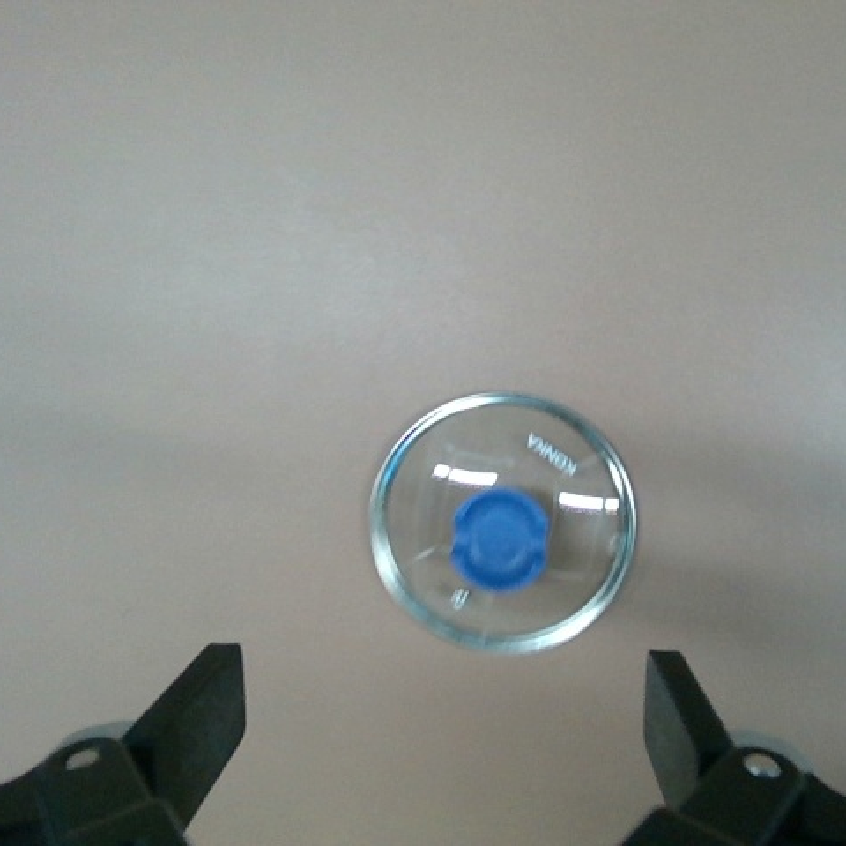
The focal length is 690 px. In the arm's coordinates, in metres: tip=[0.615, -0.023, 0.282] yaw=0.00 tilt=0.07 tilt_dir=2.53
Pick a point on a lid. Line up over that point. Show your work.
Lid: at (503, 549)
Spot straight below the gripper: (495, 517)
Error right in the picture ~ 0.004 m
Error up in the picture ~ -0.019 m
Picture right, in the arm's axes = (cos(yaw), sin(yaw)) = (cos(0.00), sin(0.00)) = (1.000, 0.000)
Picture up, in the arm's axes = (-sin(yaw), cos(yaw)) = (0.000, 1.000)
Move = error right * picture right + error up * picture up = 0.004 * (1.000, 0.000) + (-0.019) * (0.000, 1.000) = (0.004, -0.019) m
New position = tip + move = (0.615, -0.023) + (0.004, -0.019) = (0.619, -0.042) m
Length of the move = sqrt(0.004**2 + (-0.019)**2) = 0.019 m
Lined up already (within 0.02 m)? 0.019 < 0.02, so yes
